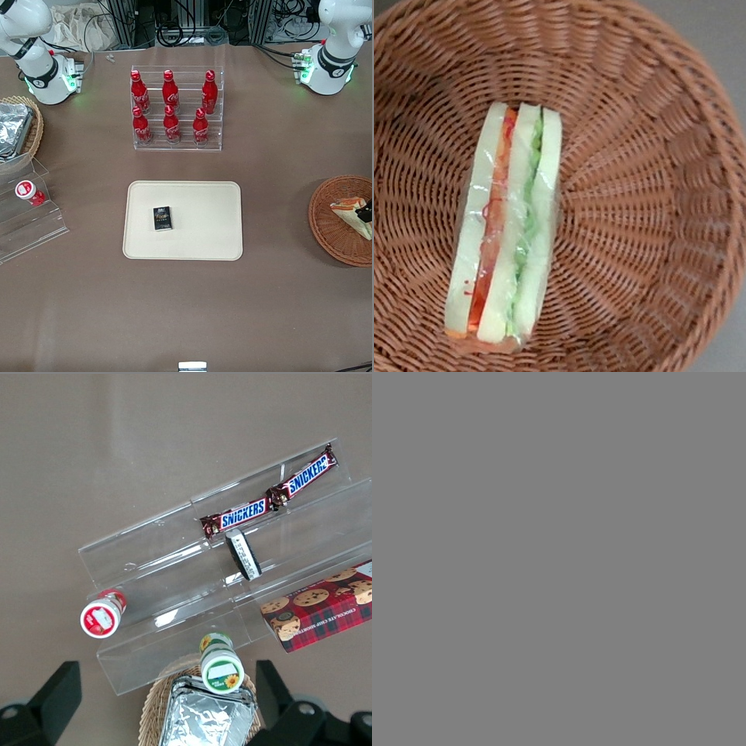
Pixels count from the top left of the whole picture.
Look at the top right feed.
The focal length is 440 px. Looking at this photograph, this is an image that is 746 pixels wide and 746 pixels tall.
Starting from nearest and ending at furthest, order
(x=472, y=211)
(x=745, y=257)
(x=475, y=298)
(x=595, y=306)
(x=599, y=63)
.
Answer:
1. (x=475, y=298)
2. (x=472, y=211)
3. (x=745, y=257)
4. (x=599, y=63)
5. (x=595, y=306)

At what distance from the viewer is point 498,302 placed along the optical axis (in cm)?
22.3

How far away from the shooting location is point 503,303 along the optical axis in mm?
223

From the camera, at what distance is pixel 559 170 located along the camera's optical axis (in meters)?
0.28

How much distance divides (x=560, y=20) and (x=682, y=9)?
0.09m

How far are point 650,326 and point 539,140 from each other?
6.10 inches

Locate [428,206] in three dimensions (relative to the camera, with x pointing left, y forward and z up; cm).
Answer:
(9.7, 32.2, -1.6)

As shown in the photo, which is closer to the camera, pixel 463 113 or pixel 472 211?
pixel 472 211

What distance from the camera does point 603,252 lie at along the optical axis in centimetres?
31.9

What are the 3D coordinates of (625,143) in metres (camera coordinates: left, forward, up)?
(-0.045, 0.310, 0.029)

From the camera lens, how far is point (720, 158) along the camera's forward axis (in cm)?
27.0

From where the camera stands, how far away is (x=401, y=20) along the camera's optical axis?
0.26 metres

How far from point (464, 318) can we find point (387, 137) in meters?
0.16

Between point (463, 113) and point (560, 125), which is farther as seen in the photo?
point (463, 113)

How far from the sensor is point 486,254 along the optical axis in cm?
23.5

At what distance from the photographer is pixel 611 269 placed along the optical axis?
1.057ft

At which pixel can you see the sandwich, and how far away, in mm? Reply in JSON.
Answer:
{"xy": [506, 224], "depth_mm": 245}

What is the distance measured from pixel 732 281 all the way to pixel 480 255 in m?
0.16

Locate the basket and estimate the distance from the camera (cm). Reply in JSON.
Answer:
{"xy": [663, 167], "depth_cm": 31.4}
